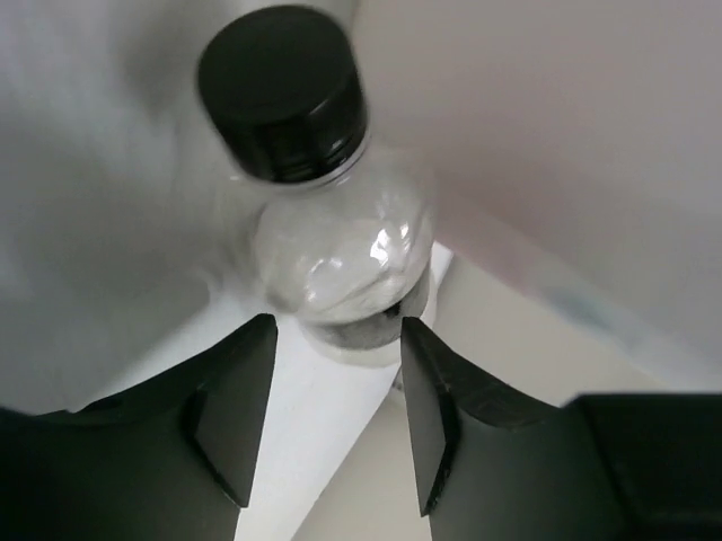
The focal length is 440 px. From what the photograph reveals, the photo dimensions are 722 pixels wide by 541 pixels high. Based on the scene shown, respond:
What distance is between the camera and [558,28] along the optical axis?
0.108 metres

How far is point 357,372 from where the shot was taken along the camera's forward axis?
1.600 feet

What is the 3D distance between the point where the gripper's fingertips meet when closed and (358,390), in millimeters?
431

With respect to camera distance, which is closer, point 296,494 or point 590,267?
point 590,267

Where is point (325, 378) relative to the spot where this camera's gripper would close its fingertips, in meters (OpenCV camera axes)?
(-0.017, 0.068, 0.215)

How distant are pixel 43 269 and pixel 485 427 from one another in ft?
0.298

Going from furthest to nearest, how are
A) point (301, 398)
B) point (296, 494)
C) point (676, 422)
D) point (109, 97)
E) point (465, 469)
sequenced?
point (296, 494) > point (301, 398) > point (109, 97) > point (465, 469) > point (676, 422)

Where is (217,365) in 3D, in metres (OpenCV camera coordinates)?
(-0.030, 0.020, 0.097)

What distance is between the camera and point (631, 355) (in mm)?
139

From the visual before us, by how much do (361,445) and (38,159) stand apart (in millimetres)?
968

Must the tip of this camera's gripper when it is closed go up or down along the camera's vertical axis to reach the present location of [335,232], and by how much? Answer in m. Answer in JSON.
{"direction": "up", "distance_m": 0.027}

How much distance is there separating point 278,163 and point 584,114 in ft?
0.263

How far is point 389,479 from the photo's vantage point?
0.919m

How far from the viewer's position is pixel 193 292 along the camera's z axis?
142 millimetres

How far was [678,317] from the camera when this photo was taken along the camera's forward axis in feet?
0.389

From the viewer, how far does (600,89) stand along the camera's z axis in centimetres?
10.7

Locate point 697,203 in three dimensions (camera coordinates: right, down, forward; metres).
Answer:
(0.082, -0.017, 0.104)

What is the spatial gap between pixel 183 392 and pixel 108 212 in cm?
4.6

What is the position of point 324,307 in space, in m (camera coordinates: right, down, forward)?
(-0.008, 0.009, 0.122)

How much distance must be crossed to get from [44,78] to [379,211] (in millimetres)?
72

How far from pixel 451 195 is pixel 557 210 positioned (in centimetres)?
3.3

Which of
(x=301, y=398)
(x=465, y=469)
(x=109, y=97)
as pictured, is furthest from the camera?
(x=301, y=398)

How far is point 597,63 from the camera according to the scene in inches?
4.17

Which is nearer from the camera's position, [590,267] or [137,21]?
[137,21]

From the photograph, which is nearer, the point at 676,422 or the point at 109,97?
the point at 676,422

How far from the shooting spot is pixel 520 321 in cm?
72.2

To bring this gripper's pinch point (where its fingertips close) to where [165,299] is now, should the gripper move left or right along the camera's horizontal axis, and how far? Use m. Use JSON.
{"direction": "left", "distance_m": 0.050}
